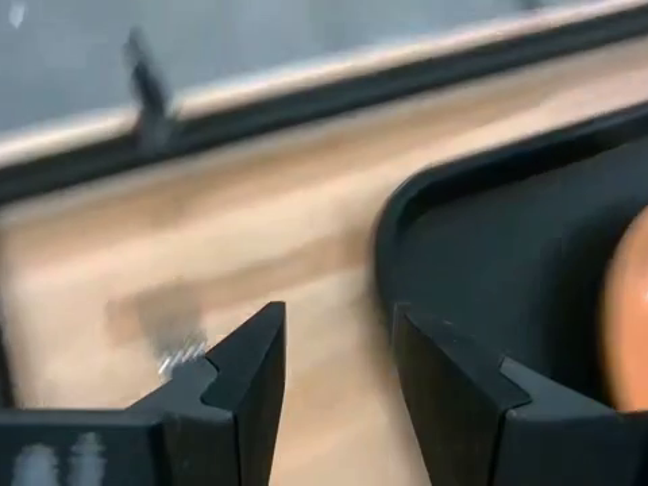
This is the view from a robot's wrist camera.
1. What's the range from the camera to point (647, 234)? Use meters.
Roughly 0.262 meters
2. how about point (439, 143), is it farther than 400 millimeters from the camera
No
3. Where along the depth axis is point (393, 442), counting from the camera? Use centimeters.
Roughly 23.3 centimeters
